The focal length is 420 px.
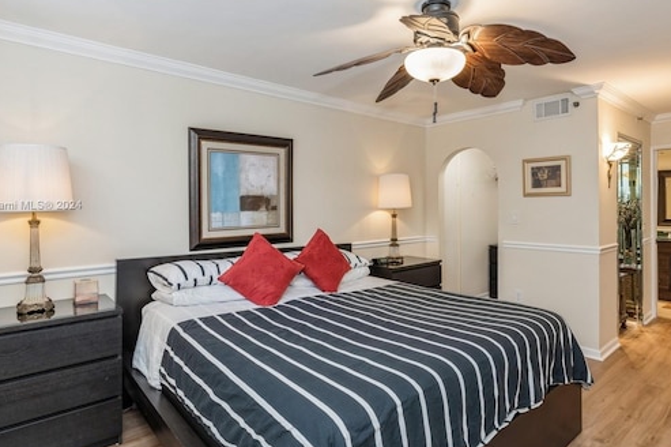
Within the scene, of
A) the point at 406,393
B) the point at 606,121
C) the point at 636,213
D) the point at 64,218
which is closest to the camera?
the point at 406,393

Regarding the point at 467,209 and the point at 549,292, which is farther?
the point at 467,209

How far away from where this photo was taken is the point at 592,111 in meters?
3.64

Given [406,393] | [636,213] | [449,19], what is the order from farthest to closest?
[636,213] → [449,19] → [406,393]

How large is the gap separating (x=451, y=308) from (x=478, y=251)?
3296 millimetres

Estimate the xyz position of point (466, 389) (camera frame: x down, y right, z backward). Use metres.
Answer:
(0.67, 0.53, -1.74)

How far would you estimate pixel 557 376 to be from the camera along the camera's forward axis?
229 centimetres

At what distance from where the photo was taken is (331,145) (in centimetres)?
413

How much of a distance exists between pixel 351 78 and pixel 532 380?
253cm

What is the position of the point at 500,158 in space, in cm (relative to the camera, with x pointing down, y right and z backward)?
(-68, 173, -437)

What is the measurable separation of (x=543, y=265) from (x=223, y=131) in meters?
3.23

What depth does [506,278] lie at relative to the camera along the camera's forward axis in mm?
4392

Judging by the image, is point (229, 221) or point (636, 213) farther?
point (636, 213)

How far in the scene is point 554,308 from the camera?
4.03 meters

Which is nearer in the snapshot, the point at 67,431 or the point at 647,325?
the point at 67,431

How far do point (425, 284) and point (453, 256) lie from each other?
1200 mm

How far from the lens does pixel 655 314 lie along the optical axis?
506 cm

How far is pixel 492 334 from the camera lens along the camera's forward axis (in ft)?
6.81

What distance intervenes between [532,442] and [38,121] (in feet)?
11.0

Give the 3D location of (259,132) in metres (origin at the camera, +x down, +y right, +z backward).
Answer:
(-0.78, -0.65, -3.59)

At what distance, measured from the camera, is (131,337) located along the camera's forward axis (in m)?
2.95

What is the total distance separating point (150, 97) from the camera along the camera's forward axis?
3.03m

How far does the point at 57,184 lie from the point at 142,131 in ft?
2.66
